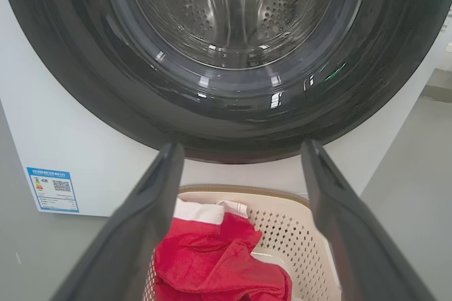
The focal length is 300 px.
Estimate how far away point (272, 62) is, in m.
0.43
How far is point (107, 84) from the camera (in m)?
0.37
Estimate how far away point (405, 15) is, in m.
0.34
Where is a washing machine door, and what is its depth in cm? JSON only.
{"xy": [397, 39], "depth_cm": 35.7}
